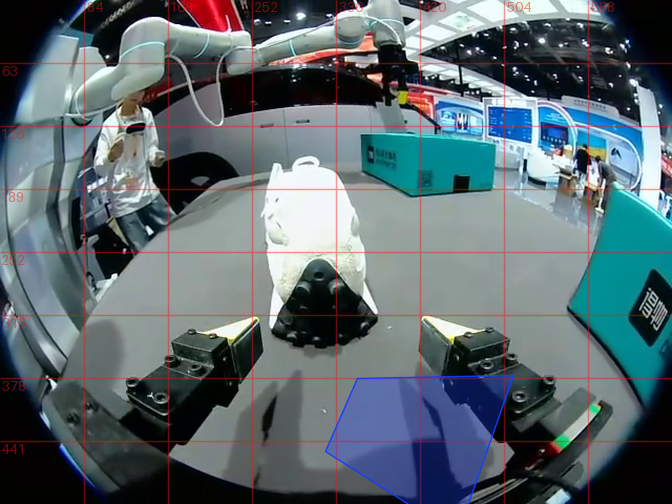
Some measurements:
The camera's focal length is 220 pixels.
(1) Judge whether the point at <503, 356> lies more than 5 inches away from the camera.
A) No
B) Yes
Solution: A
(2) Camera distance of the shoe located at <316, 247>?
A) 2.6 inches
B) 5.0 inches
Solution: B
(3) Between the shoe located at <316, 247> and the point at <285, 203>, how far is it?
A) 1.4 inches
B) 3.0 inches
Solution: A
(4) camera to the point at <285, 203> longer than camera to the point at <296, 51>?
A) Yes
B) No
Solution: B
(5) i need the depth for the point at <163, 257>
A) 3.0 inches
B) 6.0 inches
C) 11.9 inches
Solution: C
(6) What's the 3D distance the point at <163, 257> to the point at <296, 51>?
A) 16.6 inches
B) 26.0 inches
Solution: B
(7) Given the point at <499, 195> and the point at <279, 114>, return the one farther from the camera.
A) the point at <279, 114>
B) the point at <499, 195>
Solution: A
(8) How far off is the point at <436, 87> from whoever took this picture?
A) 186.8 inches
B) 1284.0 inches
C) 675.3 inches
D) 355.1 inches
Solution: A
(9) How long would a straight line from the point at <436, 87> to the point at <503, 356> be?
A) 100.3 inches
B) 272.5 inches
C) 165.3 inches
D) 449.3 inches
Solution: B
